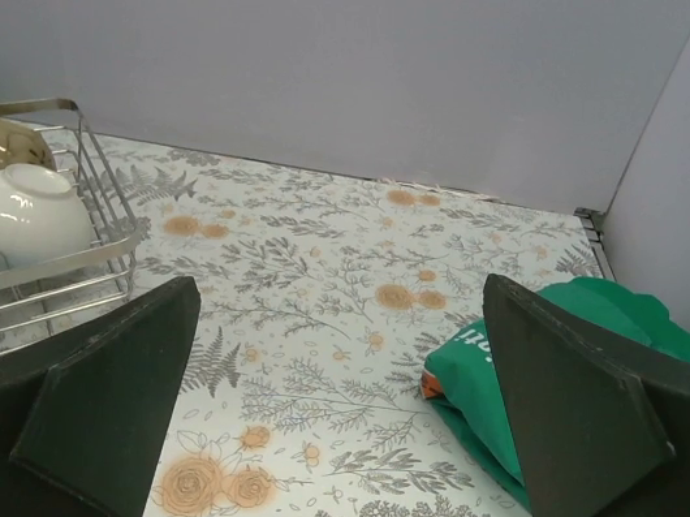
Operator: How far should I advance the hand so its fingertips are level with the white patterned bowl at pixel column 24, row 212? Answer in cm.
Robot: The white patterned bowl at pixel column 24, row 212 lies ahead of the gripper tips, along the gripper axis, by 19.3 centimetres.
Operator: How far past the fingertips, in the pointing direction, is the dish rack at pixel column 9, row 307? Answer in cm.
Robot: The along-axis distance from the fingertips to the dish rack works out to 14.7 centimetres.
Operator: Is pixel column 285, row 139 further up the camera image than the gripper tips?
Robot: Yes.
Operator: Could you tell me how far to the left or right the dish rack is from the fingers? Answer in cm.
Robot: The left/right displacement of the dish rack relative to the tool tip is 29.5 centimetres left.
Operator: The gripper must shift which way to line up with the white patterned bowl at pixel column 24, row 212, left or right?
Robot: For alignment with the white patterned bowl at pixel column 24, row 212, the direction of travel is left.
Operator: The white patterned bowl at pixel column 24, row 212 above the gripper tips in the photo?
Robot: Yes.
